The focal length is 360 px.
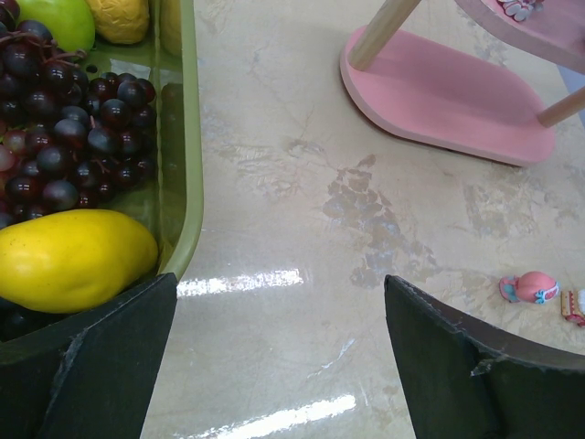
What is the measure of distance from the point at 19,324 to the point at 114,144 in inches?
5.19

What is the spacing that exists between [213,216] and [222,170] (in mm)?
52

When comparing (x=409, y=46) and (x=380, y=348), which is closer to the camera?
(x=380, y=348)

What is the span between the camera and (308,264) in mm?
375

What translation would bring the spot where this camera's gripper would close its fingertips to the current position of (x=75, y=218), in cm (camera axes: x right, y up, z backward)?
(-12.8, 2.7, -6.7)

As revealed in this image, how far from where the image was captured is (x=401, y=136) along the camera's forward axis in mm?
469

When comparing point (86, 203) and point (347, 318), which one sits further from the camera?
point (347, 318)

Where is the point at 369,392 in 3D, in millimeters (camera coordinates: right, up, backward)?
(72, -171, -356)

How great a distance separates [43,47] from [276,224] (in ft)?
0.776

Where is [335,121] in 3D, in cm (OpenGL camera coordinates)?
(4.8, 12.9, -45.2)

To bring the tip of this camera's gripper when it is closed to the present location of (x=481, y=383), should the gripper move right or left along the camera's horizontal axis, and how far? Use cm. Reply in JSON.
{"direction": "right", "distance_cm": 4.5}

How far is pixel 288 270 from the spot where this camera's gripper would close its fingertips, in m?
0.218

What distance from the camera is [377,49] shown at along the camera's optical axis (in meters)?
0.427

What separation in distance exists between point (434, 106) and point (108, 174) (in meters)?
0.419

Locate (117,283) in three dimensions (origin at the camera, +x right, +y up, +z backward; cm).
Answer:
(-11.4, -3.8, -22.3)

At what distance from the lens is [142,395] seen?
0.377ft

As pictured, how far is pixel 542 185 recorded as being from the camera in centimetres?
58.0

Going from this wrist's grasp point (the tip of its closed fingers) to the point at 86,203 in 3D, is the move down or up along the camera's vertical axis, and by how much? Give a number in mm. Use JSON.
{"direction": "up", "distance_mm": 38}

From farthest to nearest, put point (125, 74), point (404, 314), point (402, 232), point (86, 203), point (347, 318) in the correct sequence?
point (402, 232)
point (347, 318)
point (125, 74)
point (86, 203)
point (404, 314)

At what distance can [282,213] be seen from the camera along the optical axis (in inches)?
15.07

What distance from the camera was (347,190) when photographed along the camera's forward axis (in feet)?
1.395

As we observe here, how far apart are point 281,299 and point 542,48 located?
1.117ft

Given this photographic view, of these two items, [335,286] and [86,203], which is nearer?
[86,203]

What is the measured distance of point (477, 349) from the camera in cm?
7.4

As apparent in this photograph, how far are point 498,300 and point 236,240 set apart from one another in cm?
35.2

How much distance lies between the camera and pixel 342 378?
350 mm

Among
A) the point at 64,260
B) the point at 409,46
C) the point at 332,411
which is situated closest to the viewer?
the point at 64,260
